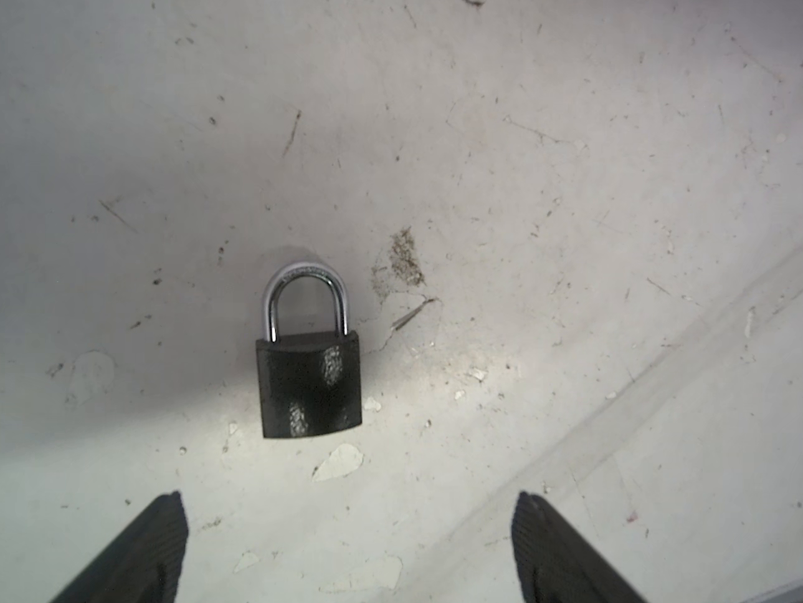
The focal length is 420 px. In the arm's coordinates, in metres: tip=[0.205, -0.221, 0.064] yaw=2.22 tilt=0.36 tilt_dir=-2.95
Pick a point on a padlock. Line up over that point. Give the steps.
Padlock: pixel (308, 367)
Going straight down, the gripper lands at: (329, 439)
Offset right in the image ≈ -0.006 m
Offset up in the image ≈ 0.022 m
Image right, in the arm's axes = (cos(yaw), sin(yaw)) = (cos(2.22), sin(2.22)) = (-0.605, 0.797)
Image up, in the arm's axes = (-sin(yaw), cos(yaw)) = (-0.797, -0.605)
Move = offset right × image right + offset up × image up = -0.006 × (-0.605, 0.797) + 0.022 × (-0.797, -0.605) = (-0.014, -0.018) m
Target = tip + move = (0.205, -0.221) + (-0.014, -0.018) = (0.191, -0.239) m
Length of the move = √((-0.014)² + (-0.018)²) = 0.023 m
Lined up already (within 0.02 m)? 0.023 ≥ 0.02, so no
